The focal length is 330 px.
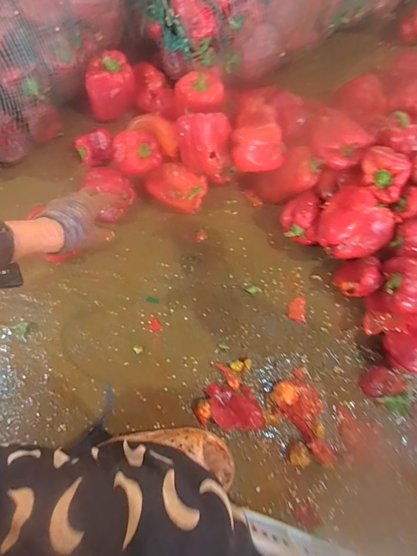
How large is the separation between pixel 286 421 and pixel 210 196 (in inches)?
17.85

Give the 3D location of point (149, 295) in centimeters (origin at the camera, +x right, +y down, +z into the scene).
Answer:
(-11.4, 3.3, 64.8)

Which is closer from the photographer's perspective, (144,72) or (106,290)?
(106,290)

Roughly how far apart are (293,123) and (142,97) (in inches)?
13.00

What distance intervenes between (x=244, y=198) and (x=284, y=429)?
447 mm

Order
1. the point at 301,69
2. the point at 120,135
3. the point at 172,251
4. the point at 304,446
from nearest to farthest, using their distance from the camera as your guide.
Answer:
the point at 304,446, the point at 120,135, the point at 172,251, the point at 301,69

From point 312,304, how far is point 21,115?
2.174 ft

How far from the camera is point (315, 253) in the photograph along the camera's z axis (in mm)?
665

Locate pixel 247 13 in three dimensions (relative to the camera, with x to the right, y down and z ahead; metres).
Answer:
(0.074, -0.500, 0.627)

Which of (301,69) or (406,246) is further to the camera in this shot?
(301,69)

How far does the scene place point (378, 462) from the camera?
55.3 centimetres

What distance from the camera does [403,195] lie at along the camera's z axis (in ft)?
1.882

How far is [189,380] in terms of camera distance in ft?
1.984

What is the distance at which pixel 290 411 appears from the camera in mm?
562

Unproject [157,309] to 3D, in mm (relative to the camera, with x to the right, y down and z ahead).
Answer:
(-99, 61, 640)

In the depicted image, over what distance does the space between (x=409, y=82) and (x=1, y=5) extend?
770mm

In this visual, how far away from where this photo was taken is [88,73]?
0.672m

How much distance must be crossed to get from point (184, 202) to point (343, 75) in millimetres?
541

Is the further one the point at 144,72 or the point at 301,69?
the point at 301,69

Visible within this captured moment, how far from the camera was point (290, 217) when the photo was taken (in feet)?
2.002

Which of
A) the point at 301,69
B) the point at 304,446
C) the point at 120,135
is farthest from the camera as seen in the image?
the point at 301,69

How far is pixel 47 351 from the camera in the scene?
2.046ft

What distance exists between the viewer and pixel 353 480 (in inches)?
21.42
